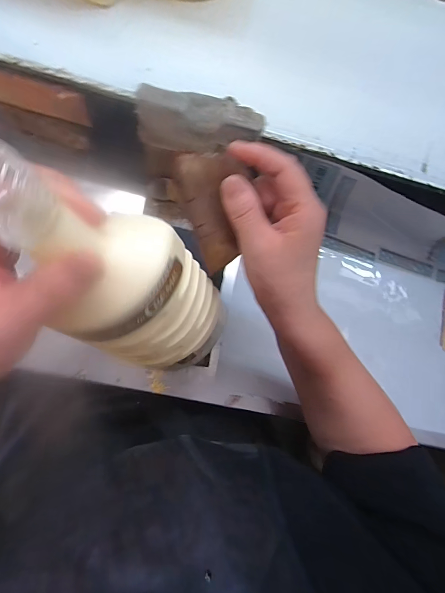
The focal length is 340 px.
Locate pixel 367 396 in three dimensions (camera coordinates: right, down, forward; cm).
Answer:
(13.3, 9.2, 31.1)

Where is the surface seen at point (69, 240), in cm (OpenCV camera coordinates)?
(-6.9, -2.5, 15.0)

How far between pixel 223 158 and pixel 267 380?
11.42 inches

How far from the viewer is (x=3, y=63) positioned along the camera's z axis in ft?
1.07

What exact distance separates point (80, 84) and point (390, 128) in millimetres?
318

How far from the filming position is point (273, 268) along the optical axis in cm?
24.3

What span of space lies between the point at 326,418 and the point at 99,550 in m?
0.22

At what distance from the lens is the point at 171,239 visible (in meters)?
0.20

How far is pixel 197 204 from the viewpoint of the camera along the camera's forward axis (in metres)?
0.25

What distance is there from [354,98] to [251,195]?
0.21m

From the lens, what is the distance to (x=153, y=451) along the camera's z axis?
0.29 meters

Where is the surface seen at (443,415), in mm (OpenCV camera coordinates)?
(306, 165, 469)

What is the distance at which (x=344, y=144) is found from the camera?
0.35m

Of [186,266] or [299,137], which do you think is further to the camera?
[299,137]

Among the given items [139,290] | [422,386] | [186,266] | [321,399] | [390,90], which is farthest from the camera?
[422,386]

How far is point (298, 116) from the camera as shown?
351mm

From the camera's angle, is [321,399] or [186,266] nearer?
[186,266]

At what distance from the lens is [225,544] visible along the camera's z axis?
21.3 cm

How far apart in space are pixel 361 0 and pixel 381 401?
441 mm

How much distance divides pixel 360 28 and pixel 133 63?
0.850 ft

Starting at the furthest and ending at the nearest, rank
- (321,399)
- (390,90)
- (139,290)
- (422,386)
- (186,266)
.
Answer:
1. (422,386)
2. (390,90)
3. (321,399)
4. (186,266)
5. (139,290)

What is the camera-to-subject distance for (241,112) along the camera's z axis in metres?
0.30
